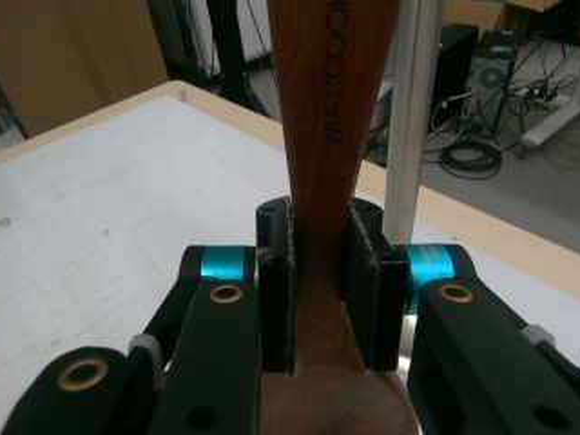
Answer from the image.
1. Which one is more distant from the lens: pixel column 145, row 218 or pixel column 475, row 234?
Pixel column 145, row 218.
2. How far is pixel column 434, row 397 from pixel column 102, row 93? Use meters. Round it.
Approx. 2.14 metres.
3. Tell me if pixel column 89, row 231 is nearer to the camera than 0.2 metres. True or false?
False.
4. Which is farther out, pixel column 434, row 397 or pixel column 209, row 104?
Pixel column 209, row 104.
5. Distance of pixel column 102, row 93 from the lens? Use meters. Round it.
Approx. 1.88 metres.
